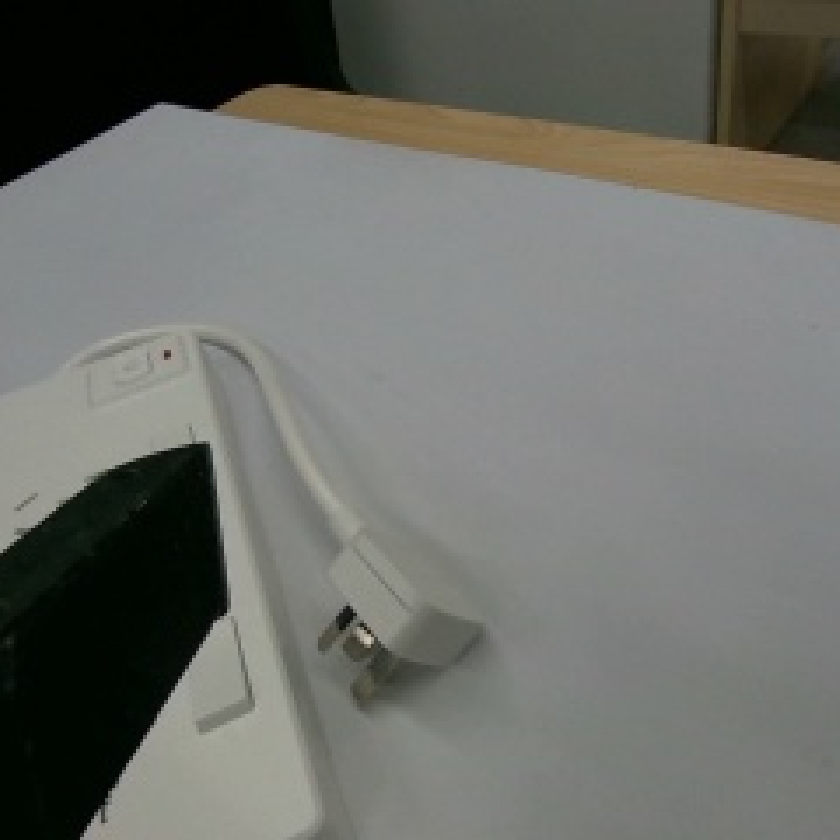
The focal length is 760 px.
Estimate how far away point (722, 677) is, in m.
0.197
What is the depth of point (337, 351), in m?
0.321
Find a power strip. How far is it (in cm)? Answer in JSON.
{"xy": [218, 778], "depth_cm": 17.0}
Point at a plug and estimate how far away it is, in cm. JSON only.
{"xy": [404, 621], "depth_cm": 18.5}
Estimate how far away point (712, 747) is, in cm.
18.5
